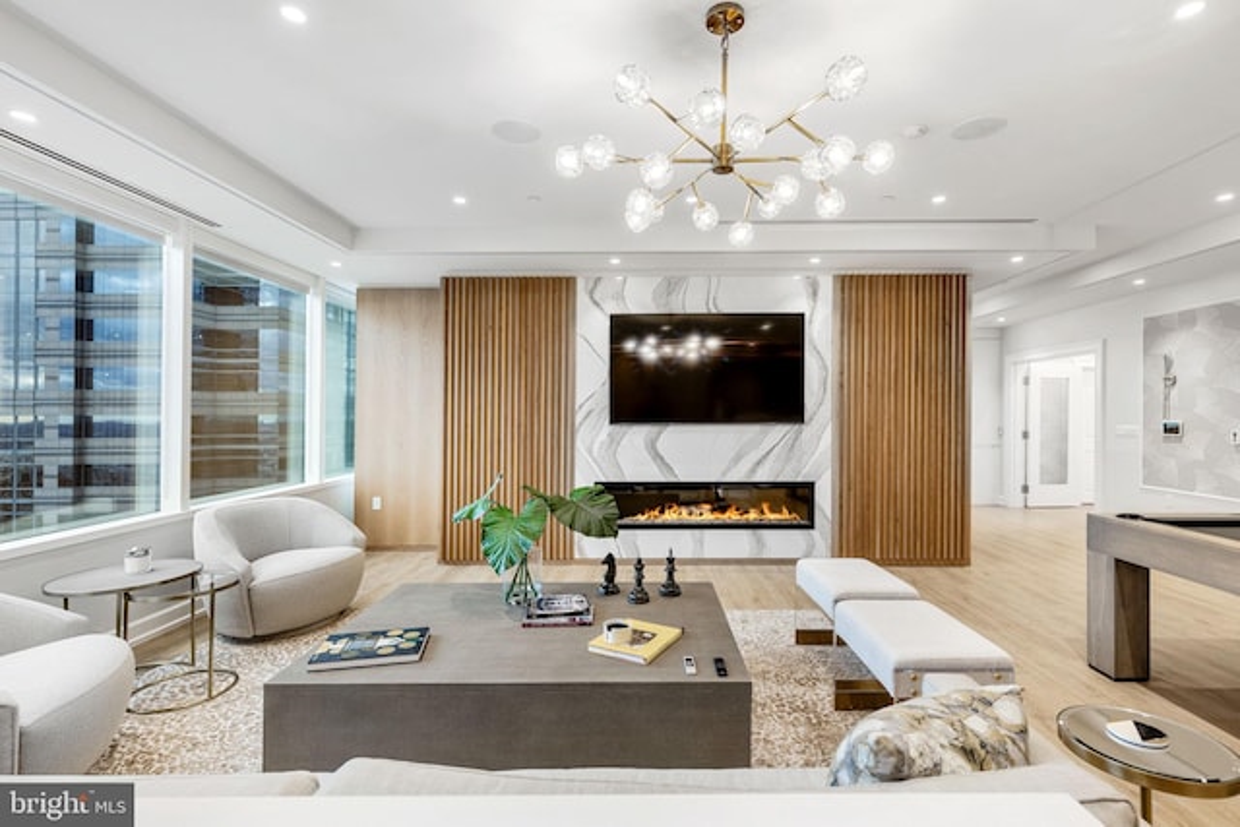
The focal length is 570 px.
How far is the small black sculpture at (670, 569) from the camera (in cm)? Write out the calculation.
Opposite edges: (669, 548), (674, 597)
True size ≈ 23.3 cm
Apparent size = √((674 - 669)² + (597 - 548)²) = 49 px
Depth = focal length × true size / apparent size = 570 × 23.3 / 49 = 271.0 cm
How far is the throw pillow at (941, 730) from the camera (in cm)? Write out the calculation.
Opposite edges: (832, 757), (1029, 734)
True size ≈ 36.8 cm
Apparent size = √((1029 - 832)² + (757 - 734)²) = 198 px
Depth = focal length × true size / apparent size = 570 × 36.8 / 198 = 105.9 cm
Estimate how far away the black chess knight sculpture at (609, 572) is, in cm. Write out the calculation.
Opposite edges: (607, 552), (612, 595)
True size ≈ 20.5 cm
Apparent size = √((612 - 607)² + (595 - 552)²) = 43 px
Depth = focal length × true size / apparent size = 570 × 20.5 / 43 = 271.7 cm
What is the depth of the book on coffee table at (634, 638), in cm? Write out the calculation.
Opposite edges: (601, 626), (678, 641)
True size ≈ 28.2 cm
Apparent size = √((678 - 601)² + (641 - 626)²) = 78 px
Depth = focal length × true size / apparent size = 570 × 28.2 / 78 = 206.1 cm
